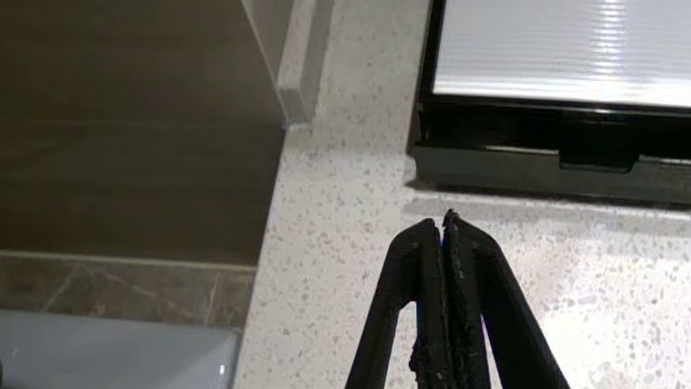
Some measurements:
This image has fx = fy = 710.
- depth from camera for the black box near [606, 166]
No need to be exact.
- 410 millimetres
- depth from camera for the spot at pixel [249, 4]
No need to be exact.
- 423 millimetres
- depth from camera for the spot at pixel [665, 343]
No need to be exact.
- 390 millimetres
